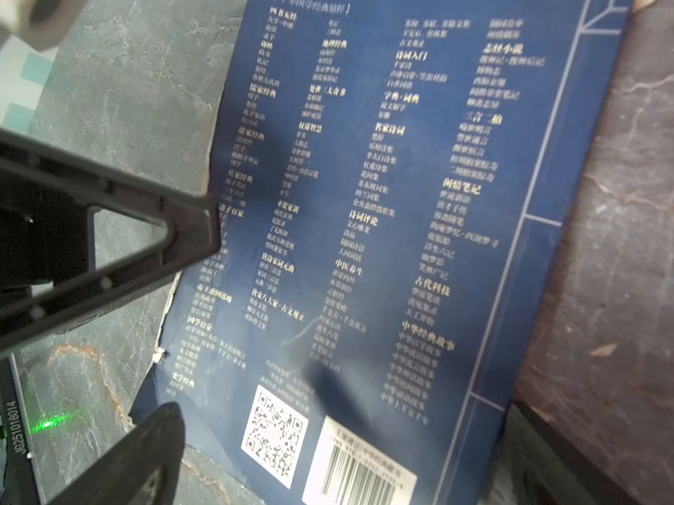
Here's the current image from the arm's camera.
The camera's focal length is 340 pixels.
I need the distance between the fingertips and the blue book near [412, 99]. Answer in a sentence. From the end effector fingertips to the blue book it is 10.5 centimetres.
